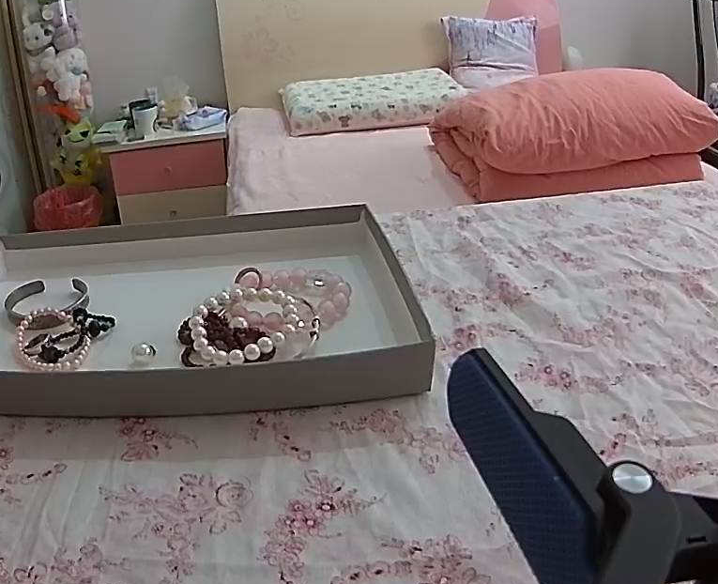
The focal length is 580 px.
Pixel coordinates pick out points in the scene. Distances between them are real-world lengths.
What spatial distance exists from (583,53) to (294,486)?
2741 mm

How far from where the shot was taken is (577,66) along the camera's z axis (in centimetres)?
236.8

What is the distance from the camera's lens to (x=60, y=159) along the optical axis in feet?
6.634

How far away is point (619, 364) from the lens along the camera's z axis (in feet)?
1.089

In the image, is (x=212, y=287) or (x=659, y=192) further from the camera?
(x=659, y=192)

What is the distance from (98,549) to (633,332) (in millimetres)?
333

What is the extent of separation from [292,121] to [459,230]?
58.79 inches

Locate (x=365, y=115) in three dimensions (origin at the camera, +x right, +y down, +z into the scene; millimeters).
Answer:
(34, -583, 1887)

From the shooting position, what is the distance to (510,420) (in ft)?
0.309

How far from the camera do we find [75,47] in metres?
1.877

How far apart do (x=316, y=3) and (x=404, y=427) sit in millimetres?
2162

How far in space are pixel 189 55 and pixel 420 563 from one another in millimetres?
2310

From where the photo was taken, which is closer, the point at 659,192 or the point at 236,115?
the point at 659,192

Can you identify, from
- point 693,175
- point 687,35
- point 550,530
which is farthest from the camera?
point 687,35

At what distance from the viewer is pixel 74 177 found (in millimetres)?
2073

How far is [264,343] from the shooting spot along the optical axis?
339 millimetres

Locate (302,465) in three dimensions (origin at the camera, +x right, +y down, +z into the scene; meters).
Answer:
(-0.024, 0.085, 0.276)

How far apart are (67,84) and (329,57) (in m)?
1.058

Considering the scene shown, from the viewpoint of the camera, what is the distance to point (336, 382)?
0.304 m

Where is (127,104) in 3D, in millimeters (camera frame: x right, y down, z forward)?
(-947, -771, 2167)

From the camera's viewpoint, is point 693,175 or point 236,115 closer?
point 693,175

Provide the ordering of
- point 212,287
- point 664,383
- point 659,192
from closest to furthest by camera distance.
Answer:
point 664,383, point 212,287, point 659,192

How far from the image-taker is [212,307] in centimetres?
36.5
